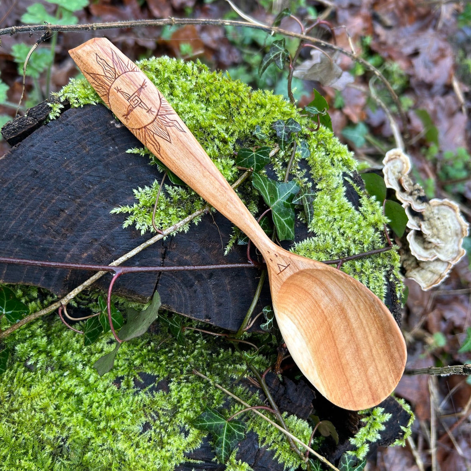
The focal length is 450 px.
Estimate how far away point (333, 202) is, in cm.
25.4
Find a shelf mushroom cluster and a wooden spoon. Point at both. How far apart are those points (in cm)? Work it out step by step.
Shelf mushroom cluster: pixel (425, 225), depth ≈ 28.6 cm
Wooden spoon: pixel (298, 284), depth ≈ 24.1 cm
Gap in the image plane ≈ 9.4 cm
Depth gap = 28.6 − 24.1 = 4.5 cm
Distance = √(gap in the image plane² + depth gap²) = √(9.4² + 4.5²) = 10.4 cm
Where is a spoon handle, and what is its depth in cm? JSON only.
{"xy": [161, 130], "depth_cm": 22.4}
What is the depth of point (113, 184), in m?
0.225
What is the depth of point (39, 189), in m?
0.216
